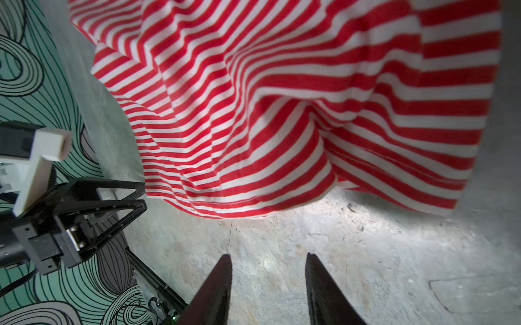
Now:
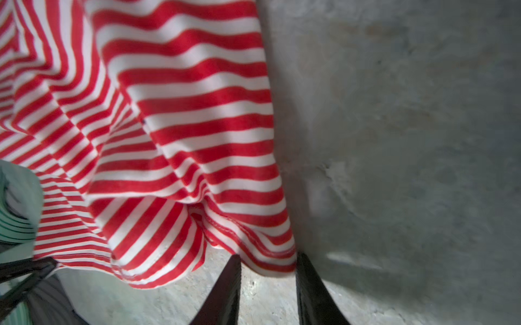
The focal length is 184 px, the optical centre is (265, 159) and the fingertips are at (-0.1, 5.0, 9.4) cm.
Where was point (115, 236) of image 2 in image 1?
[272, 140]
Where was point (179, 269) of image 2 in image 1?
[317, 191]
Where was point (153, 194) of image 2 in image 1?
[323, 99]
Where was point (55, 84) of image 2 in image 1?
[177, 5]
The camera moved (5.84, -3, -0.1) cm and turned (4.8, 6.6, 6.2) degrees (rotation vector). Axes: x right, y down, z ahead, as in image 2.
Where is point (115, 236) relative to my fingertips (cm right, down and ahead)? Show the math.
In image 1: (272, 140)
Lens distortion: small
Without the rotation = (272, 140) rotated by (-4.8, -6.6, -6.2) degrees = (250, 156)
Disparity in x = 250 - 115 = 135 px
Pixels from centre = 250 - 265 = -15 px
Depth = (focal length * move right - pixels from centre * move ahead) / disparity = (184 * 5.84 - (-15) * (-0.1)) / 135 = (1074.56 - 1.5) / 135 = 1073.06 / 135 = 7.9 cm
Right of the camera ≈ -6.5 cm
Down from the camera ≈ 3.1 cm
From the fingertips = (right, down, depth) - fingertips = (-6.5, 3.1, 7.9) - (-0.1, 5.0, 9.4) = (-6.4, -1.9, -1.5) cm
Is that point where the fingertips would close? no
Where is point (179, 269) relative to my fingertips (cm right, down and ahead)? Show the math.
In image 1: (317, 191)
Lens distortion: small
Without the rotation = (317, 191) rotated by (-4.8, -6.6, -6.2) degrees = (299, 201)
Disparity in x = 299 - 179 = 120 px
Pixels from centre = 299 - 265 = 34 px
Depth = (focal length * move right - pixels from centre * move ahead) / disparity = (184 * 5.84 - 34 * (-0.1)) / 120 = (1074.56 - (-3.4)) / 120 = 1077.96 / 120 = 9.0 cm
Right of the camera ≈ -4.2 cm
Down from the camera ≈ 5.0 cm
From the fingertips = (right, down, depth) - fingertips = (-4.2, 5.0, 9.0) - (-0.1, 5.0, 9.4) = (-4.1, 0.0, -0.4) cm
Is that point where the fingertips would close? maybe
